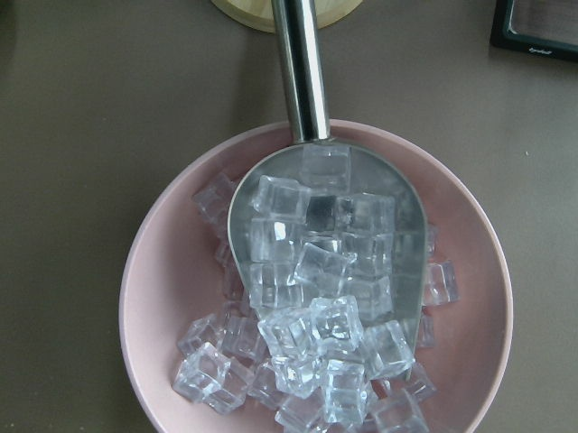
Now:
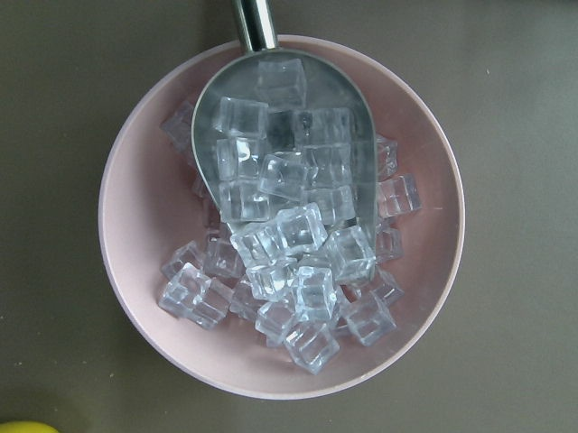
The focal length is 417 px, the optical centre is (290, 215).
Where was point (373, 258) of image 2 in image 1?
[412, 360]
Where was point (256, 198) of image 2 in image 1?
[288, 281]
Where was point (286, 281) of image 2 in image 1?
[315, 375]
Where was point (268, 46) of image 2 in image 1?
[320, 136]
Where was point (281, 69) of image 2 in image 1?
[327, 155]
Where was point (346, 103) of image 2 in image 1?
[392, 192]
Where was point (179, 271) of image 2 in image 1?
[197, 349]
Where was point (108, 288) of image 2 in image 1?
[115, 350]
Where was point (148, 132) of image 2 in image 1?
[179, 204]
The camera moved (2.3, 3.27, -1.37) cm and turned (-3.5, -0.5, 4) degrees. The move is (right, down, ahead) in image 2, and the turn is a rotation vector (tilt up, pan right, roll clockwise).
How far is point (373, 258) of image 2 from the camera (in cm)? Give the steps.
Match in image 1: (412, 360)
Lens distortion: small
Without the rotation = (412, 360) rotated by (3.5, 0.5, -4) degrees = (422, 324)
Parallax in y = 324 − 258 = 66 px
Pixels from centre = 324 − 215 = 109 px
Depth = (focal length × move down − pixels from centre × move ahead) ÷ parallax = (417 × 3.27 − 109 × (-1.37)) ÷ 66 = (1363.59 − (-149.33)) ÷ 66 = 1512.92 ÷ 66 = 22.9 cm
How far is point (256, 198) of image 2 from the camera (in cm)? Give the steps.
Match in image 1: (288, 281)
Lens distortion: small
Without the rotation = (288, 281) rotated by (3.5, 0.5, -4) degrees = (295, 255)
Parallax in y = 255 − 198 = 57 px
Pixels from centre = 255 − 215 = 40 px
Depth = (focal length × move down − pixels from centre × move ahead) ÷ parallax = (417 × 3.27 − 40 × (-1.37)) ÷ 57 = (1363.59 − (-54.8)) ÷ 57 = 1418.39 ÷ 57 = 24.9 cm
